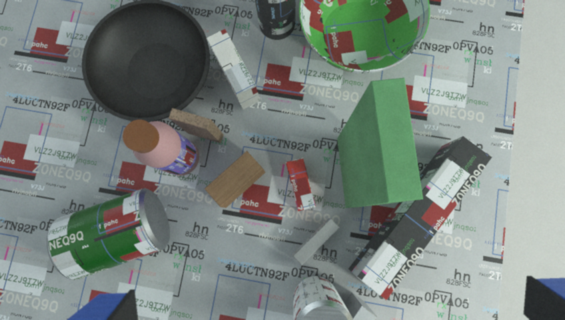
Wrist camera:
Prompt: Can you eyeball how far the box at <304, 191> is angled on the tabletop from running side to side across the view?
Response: ~76 degrees

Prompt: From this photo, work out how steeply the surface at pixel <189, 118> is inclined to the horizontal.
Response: ~0 degrees

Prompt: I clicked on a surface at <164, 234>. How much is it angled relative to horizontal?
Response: ~90 degrees

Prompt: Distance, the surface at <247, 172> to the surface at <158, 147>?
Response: ~11cm

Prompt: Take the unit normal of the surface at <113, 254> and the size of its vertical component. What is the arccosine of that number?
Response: ~43 degrees

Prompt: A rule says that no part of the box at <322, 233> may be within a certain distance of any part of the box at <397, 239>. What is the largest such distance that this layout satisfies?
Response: ~4cm

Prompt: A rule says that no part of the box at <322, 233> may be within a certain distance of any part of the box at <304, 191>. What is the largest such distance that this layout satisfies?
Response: ~2cm

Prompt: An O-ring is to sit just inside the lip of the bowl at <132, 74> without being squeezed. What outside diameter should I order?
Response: ~15cm

